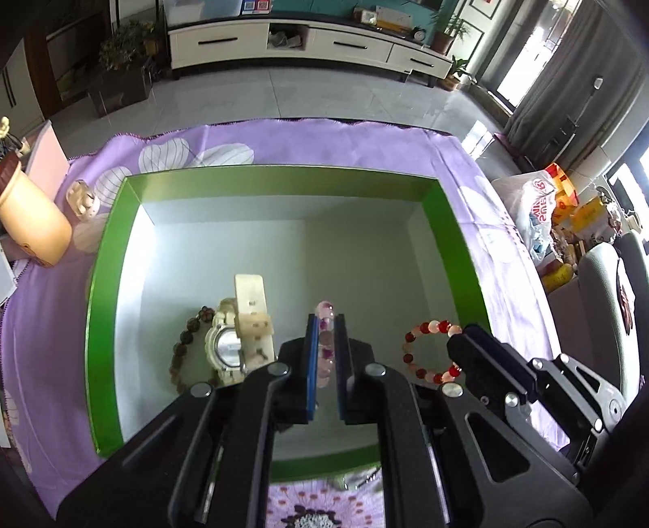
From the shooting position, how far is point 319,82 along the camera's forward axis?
1.270 m

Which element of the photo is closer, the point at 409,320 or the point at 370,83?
the point at 409,320

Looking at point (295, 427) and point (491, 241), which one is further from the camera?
point (491, 241)

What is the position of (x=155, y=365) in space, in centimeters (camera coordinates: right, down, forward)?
(-13.9, 8.9, 15.6)

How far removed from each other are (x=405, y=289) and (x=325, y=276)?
0.080m

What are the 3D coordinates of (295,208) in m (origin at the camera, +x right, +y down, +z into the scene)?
(-0.026, -0.045, 0.224)

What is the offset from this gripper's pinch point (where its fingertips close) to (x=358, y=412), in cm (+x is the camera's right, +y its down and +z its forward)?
(1.1, 1.5, -6.1)

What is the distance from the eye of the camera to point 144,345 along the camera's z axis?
16.1cm

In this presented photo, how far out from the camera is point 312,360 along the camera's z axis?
87 mm

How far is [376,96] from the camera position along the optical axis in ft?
4.370

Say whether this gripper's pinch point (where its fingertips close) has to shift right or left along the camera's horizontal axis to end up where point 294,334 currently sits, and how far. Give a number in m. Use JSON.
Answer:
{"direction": "left", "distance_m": 0.024}

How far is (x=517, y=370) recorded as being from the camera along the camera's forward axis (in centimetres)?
8.6

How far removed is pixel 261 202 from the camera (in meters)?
0.210

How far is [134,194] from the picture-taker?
0.531ft

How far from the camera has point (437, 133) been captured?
1.304 ft

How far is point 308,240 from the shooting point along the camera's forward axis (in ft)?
0.771

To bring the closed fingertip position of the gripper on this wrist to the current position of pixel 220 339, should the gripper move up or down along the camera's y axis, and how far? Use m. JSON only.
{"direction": "down", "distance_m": 0.023}

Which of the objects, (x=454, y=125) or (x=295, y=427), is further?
(x=454, y=125)

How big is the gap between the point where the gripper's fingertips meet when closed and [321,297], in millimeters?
84

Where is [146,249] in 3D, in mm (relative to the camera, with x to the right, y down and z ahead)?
(-168, -8, 192)

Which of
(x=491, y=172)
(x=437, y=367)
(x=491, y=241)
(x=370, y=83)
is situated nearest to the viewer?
(x=437, y=367)

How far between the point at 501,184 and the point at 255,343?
118.5 cm

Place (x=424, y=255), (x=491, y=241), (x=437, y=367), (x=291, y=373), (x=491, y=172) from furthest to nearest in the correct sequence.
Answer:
(x=491, y=172)
(x=491, y=241)
(x=424, y=255)
(x=437, y=367)
(x=291, y=373)

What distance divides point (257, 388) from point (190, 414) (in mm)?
24

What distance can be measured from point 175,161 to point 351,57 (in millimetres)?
1655

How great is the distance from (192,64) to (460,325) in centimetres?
176.0

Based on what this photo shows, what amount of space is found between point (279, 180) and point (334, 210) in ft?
0.219
